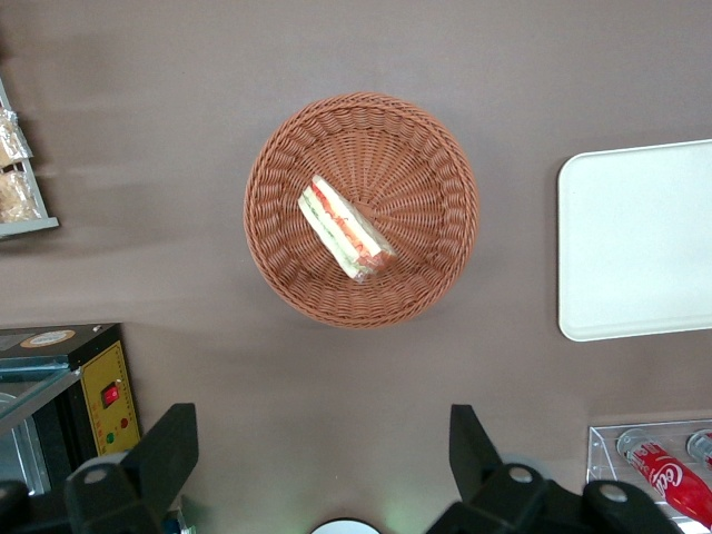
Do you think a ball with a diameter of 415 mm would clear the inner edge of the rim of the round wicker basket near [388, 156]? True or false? false
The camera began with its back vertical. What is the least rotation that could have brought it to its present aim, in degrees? 78°
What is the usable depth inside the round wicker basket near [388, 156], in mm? 46 mm
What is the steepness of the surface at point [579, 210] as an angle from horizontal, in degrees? 1°
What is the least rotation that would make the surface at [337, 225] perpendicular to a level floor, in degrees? 49°
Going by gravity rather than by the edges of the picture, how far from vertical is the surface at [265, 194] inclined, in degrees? 30°
